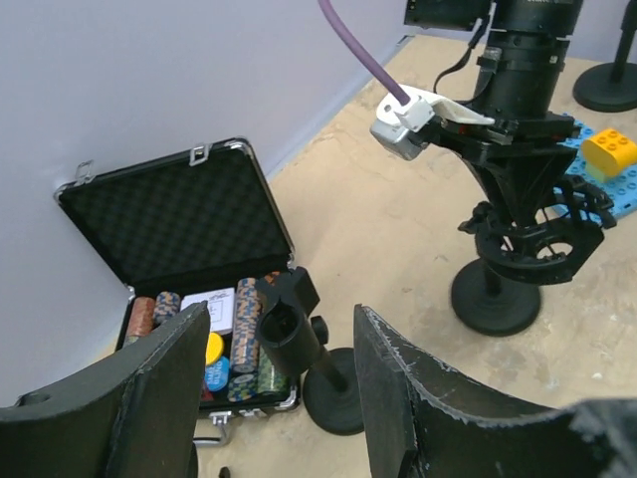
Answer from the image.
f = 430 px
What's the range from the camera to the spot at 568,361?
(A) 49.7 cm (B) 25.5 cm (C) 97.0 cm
A
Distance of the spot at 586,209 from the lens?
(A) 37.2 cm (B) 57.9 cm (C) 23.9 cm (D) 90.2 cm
A
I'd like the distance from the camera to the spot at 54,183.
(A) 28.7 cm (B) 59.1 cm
B
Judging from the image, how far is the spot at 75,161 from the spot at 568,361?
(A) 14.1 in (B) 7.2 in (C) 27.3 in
C
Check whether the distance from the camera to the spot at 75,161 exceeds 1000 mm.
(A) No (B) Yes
A
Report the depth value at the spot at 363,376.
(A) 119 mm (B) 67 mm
A
